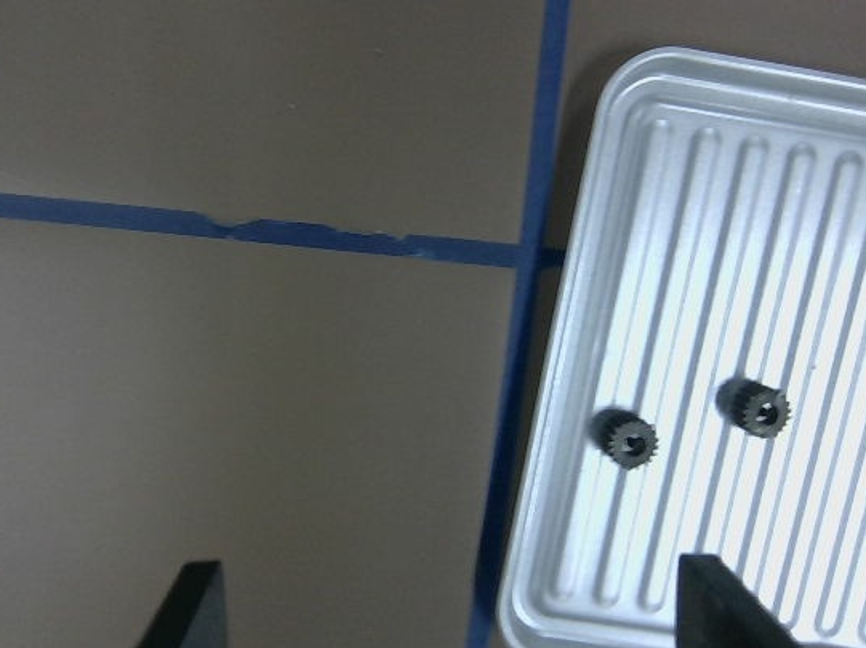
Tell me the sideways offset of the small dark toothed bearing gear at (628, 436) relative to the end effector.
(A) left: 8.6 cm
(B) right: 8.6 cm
B
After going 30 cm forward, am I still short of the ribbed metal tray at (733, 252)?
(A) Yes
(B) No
B
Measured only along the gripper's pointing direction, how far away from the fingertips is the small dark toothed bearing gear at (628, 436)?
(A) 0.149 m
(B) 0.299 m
A
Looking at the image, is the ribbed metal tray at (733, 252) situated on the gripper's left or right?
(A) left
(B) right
B
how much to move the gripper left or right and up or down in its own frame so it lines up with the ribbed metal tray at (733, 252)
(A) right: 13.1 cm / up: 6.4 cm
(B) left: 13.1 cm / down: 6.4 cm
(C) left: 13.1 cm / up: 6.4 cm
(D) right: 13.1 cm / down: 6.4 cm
A
